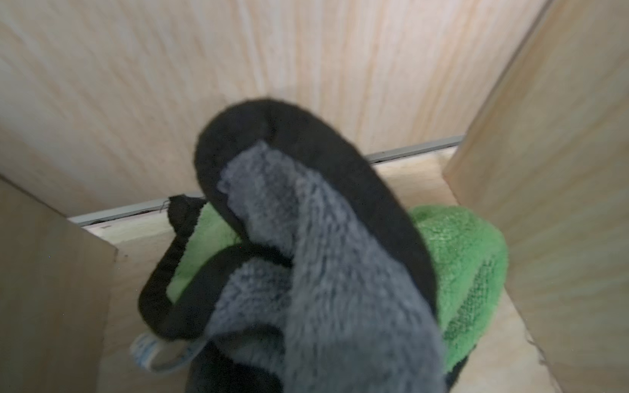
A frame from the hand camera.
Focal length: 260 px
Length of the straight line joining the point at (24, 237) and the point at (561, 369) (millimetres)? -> The straight-line distance between the point at (24, 237) and the point at (561, 369) is 202 mm.
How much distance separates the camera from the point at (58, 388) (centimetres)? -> The range from the camera to the point at (58, 388) is 9.5 cm.
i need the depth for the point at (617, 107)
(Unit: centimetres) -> The range from the camera to the point at (617, 107) is 6.4 cm.
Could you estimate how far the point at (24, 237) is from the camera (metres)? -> Measured from the camera, the point at (24, 237) is 0.089 m away.
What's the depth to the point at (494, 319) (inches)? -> The distance between the lens and the point at (494, 319) is 4.6 in.
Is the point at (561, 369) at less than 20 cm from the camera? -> Yes.
